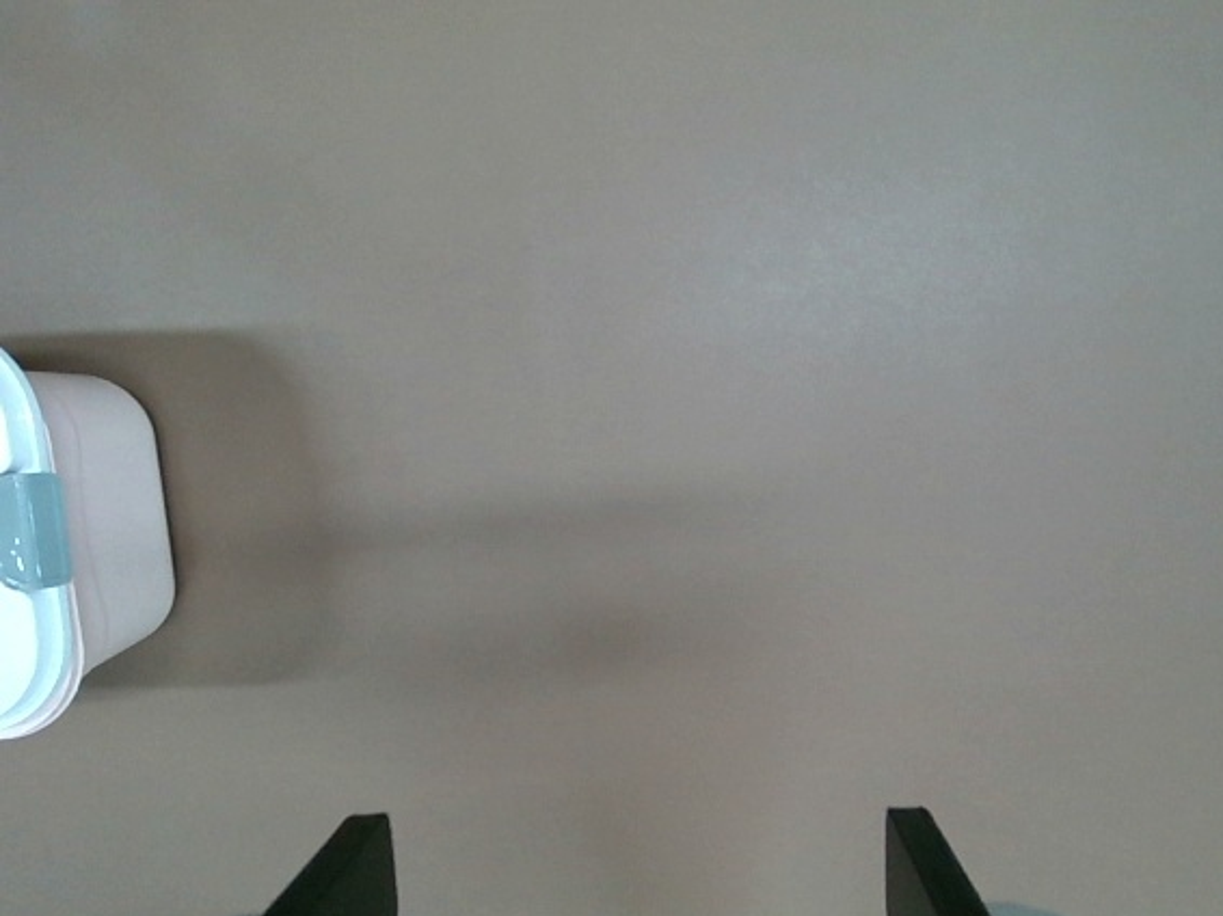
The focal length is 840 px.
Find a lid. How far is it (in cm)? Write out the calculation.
Position in the image: (39, 642)
Edges: (41, 418), (41, 726)
Apparent span = 726 − 418 = 308 px
Physical span ≈ 18.5 cm
Distance from the camera = focal length × physical span / apparent span = 840 × 18.5 / 308 = 50.5 cm
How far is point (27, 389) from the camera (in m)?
0.467
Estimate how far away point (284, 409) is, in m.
0.601
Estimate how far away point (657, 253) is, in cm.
57.0
